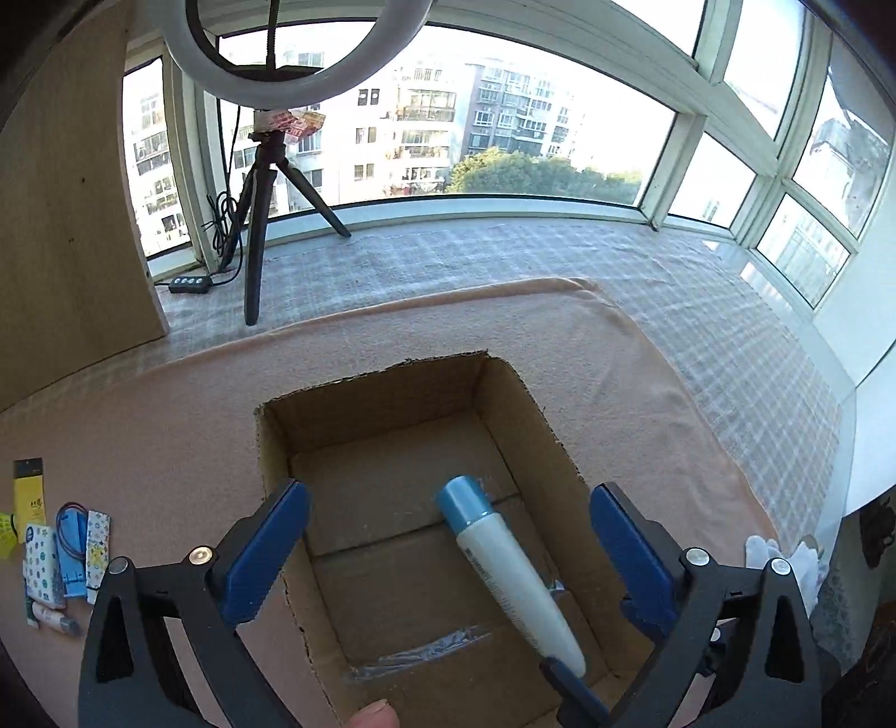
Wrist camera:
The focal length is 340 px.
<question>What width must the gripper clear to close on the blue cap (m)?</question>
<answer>0.028 metres</answer>
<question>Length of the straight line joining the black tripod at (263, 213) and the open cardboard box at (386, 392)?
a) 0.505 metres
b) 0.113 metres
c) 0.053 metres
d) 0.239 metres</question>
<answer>d) 0.239 metres</answer>
